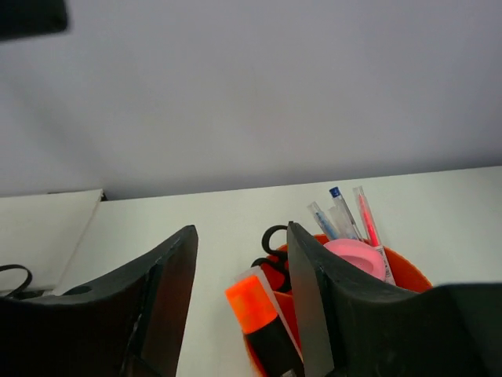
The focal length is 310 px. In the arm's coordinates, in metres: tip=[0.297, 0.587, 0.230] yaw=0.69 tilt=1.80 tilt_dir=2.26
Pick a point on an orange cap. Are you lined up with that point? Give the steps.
Orange cap: pixel (255, 302)
Going straight down, the gripper lands at: (249, 328)
Gap right in the picture ≈ 0.004 m
Gap up in the picture ≈ 0.011 m
Picture right, in the arm's axes = (cos(yaw), sin(yaw)) = (cos(0.69), sin(0.69)) = (0.771, 0.637)
Picture up, in the arm's axes = (-sin(yaw), cos(yaw)) = (-0.637, 0.771)
Move = gap right · picture right + gap up · picture up = 0.004 · (0.771, 0.637) + 0.011 · (-0.637, 0.771) = (-0.004, 0.011) m
Target = tip + move = (0.297, 0.587) + (-0.004, 0.011) = (0.293, 0.598) m
Length of the move = √((-0.004)² + 0.011²) = 0.012 m
Lined up (within 0.02 m)? 0.012 < 0.02, so yes
